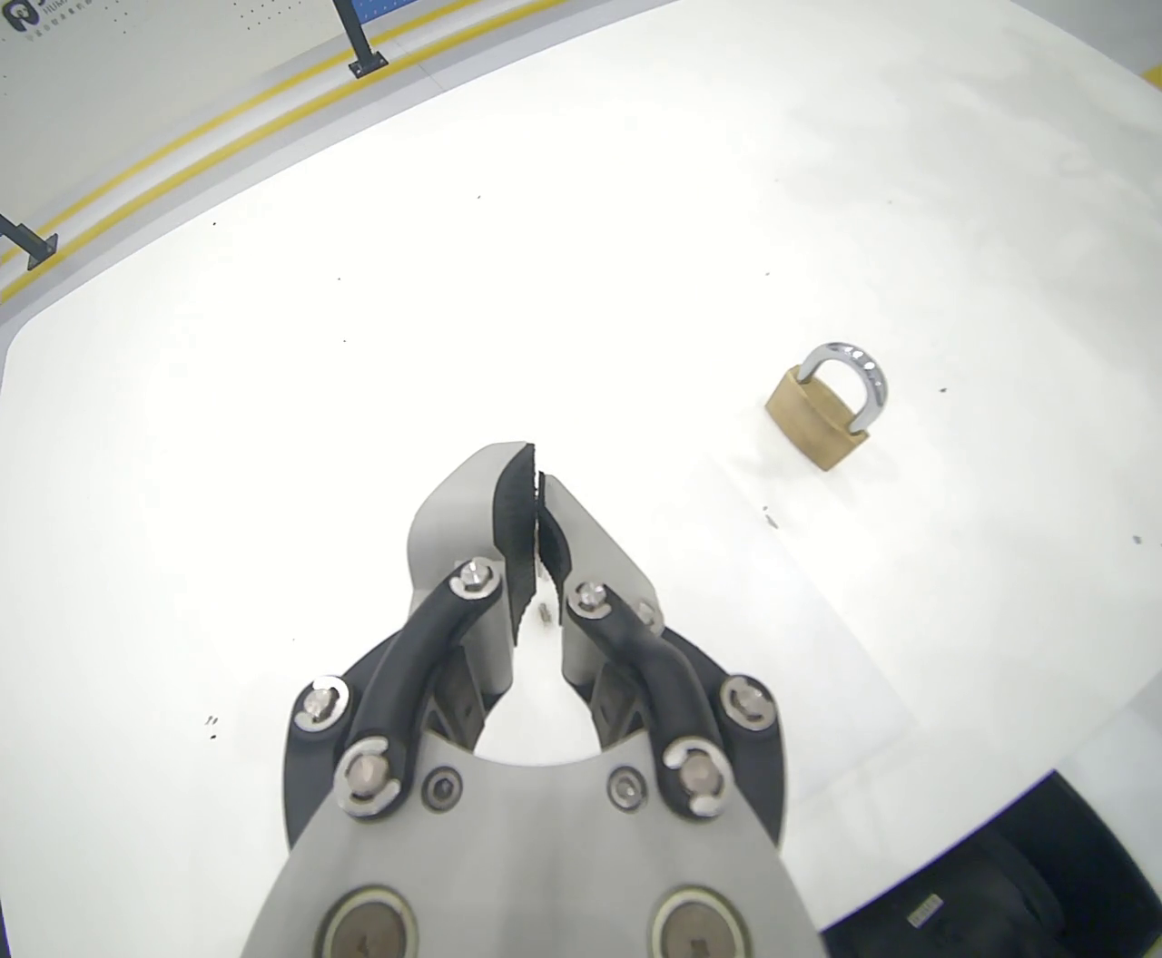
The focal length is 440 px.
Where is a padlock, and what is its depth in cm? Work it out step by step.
Pixel: (812, 417)
Endpoints: (801, 363), (865, 439)
Size in pixels = sqrt((865 - 801)^2 + (439 - 363)^2) = 99 px
Physical size ≈ 4.2 cm
Depth = focal length * physical size / size in pixels = 440 * 4.2 / 99 = 18.7 cm
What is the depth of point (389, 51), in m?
1.56
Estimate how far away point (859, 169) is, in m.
0.28
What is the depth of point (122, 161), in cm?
147.1
